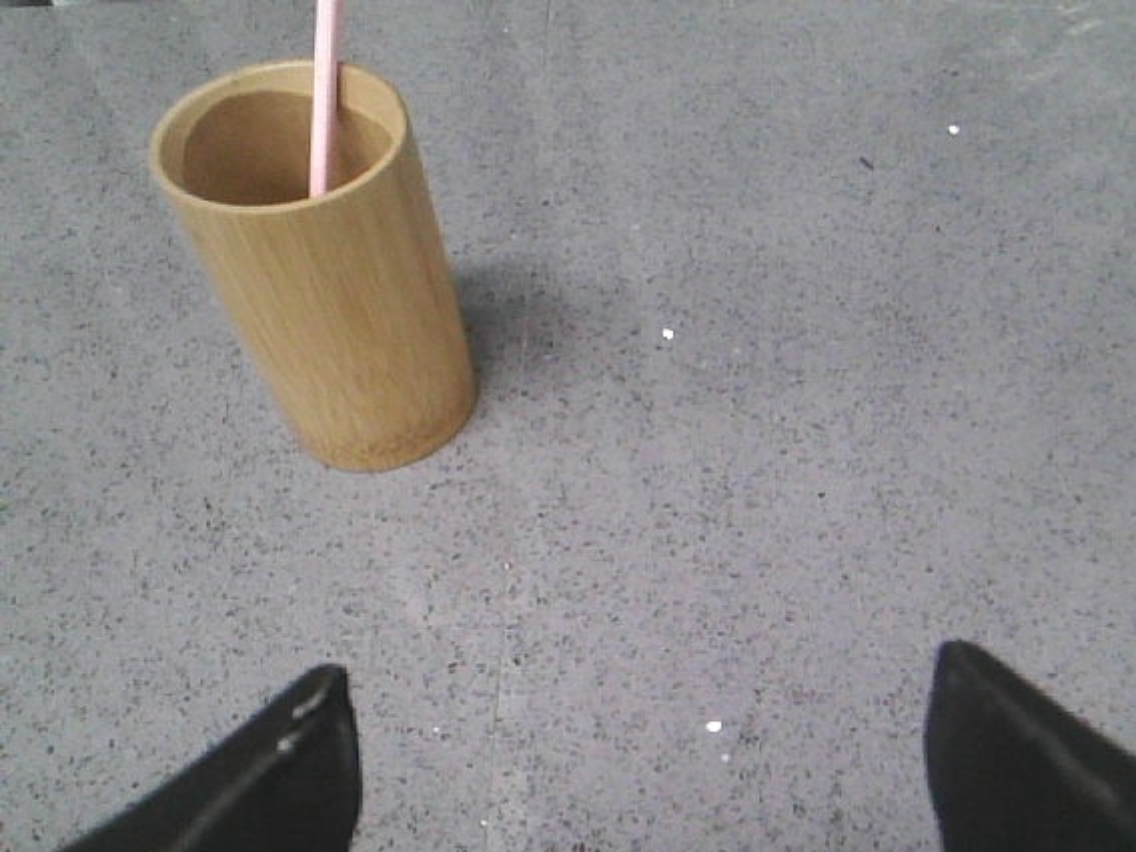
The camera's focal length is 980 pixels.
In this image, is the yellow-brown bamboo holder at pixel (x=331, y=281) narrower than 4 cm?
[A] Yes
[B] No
[B] No

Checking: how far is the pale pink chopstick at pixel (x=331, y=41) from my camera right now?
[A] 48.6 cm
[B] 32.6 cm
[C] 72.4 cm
[B] 32.6 cm

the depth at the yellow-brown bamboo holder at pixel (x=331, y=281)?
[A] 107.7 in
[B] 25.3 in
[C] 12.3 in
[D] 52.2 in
[C] 12.3 in

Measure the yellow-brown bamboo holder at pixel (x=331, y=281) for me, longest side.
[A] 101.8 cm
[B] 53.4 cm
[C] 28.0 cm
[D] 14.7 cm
[D] 14.7 cm

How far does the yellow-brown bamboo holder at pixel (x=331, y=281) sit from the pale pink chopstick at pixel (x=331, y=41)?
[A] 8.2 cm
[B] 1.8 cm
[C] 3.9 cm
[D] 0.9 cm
[A] 8.2 cm

